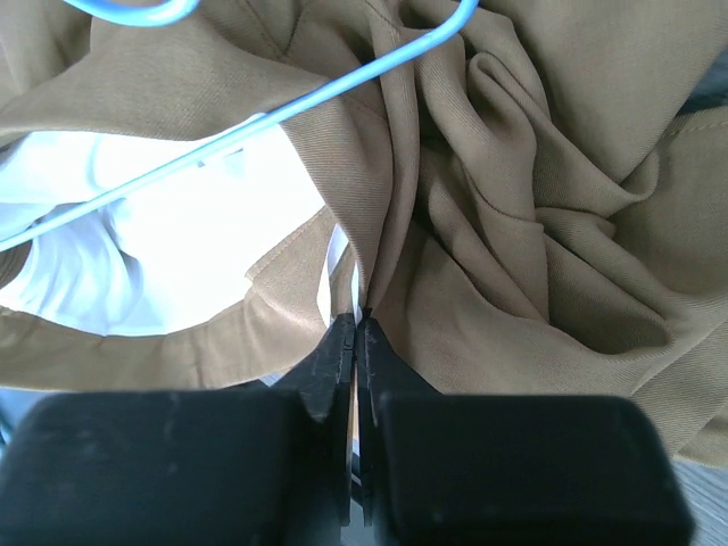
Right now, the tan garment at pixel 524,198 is 6.7 cm from the gripper tips.
